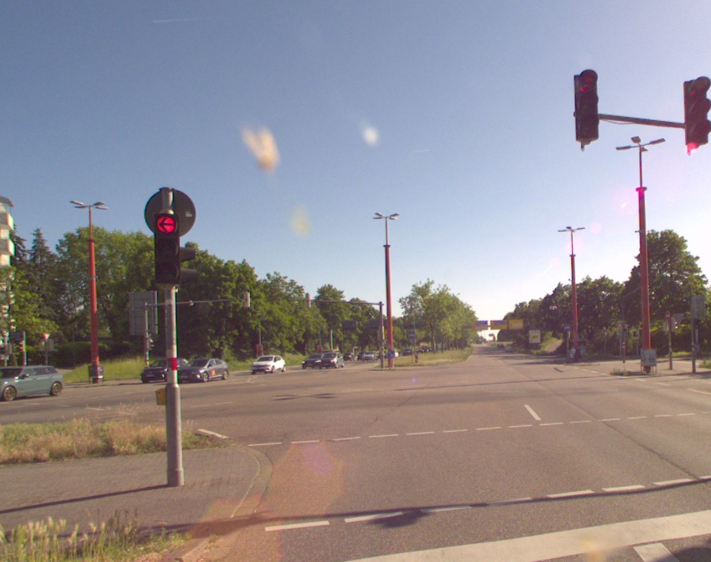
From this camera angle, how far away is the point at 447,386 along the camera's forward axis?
2260cm

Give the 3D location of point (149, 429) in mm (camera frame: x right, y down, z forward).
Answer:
(-3425, 2577, 10523)

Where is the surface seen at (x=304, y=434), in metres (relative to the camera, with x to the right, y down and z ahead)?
(-0.88, 2.91, 11.08)

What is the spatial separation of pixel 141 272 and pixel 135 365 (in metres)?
27.9

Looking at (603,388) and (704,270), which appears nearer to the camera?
(603,388)

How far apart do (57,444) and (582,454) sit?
835cm

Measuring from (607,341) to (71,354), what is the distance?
6261 centimetres

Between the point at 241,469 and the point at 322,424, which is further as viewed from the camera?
the point at 322,424

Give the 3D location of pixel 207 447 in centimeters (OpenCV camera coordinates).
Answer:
(-238, 280, 1007)

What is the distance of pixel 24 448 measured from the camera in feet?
33.0

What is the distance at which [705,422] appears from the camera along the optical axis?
33.5 ft

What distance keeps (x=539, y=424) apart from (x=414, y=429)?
2.50 meters

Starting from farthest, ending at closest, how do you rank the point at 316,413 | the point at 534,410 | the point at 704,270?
the point at 704,270 → the point at 316,413 → the point at 534,410

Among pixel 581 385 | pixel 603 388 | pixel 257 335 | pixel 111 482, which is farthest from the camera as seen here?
pixel 257 335

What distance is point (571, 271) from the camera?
52.4 metres

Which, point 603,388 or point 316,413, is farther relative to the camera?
point 603,388

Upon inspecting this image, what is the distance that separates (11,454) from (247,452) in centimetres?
358

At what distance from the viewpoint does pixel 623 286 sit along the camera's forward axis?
67011 mm

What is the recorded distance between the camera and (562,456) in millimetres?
7626

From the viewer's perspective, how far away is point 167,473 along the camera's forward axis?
25.4ft

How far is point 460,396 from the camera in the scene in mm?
17708

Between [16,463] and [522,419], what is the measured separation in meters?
8.89

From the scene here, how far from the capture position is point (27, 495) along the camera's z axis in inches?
280
